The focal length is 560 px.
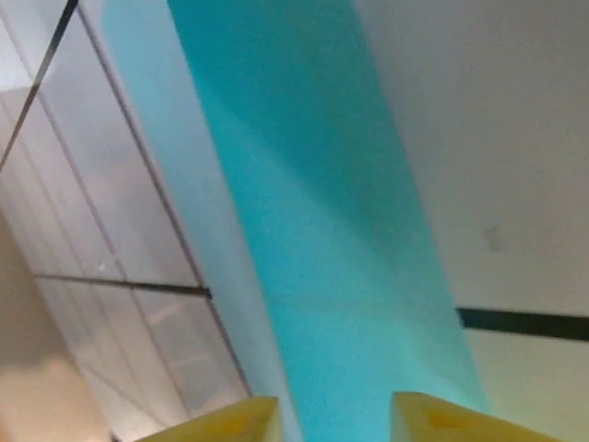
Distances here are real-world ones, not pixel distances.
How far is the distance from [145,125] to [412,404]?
0.391 feet

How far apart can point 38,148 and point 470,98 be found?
11.38 inches

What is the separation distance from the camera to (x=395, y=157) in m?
0.09

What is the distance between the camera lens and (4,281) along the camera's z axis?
2.188ft

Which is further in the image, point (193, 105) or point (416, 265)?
point (193, 105)

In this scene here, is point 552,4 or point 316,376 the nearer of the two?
point 552,4

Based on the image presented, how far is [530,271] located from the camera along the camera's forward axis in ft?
0.25

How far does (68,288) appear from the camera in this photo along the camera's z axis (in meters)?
0.44

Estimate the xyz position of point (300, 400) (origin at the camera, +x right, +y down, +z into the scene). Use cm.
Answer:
(0.2, 5.1, 15.9)

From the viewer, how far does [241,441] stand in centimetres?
7.4

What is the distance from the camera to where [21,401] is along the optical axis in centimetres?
67.0

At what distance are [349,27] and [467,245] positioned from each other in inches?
1.47

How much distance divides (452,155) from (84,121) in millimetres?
177

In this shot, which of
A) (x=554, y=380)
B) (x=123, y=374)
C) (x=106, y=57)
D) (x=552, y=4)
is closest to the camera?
(x=552, y=4)

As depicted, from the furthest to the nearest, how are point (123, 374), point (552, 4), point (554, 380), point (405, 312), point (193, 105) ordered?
1. point (123, 374)
2. point (193, 105)
3. point (405, 312)
4. point (554, 380)
5. point (552, 4)

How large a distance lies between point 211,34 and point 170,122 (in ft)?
0.13

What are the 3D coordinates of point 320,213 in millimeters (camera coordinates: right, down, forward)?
(5, -2, 111)

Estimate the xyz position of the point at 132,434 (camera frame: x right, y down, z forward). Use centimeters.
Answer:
(-14.4, 19.0, 50.4)

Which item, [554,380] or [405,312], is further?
[405,312]

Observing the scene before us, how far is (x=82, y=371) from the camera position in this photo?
2.083 ft

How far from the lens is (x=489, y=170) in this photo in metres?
0.07

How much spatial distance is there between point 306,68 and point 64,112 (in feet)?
0.56

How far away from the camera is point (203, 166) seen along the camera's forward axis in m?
0.15
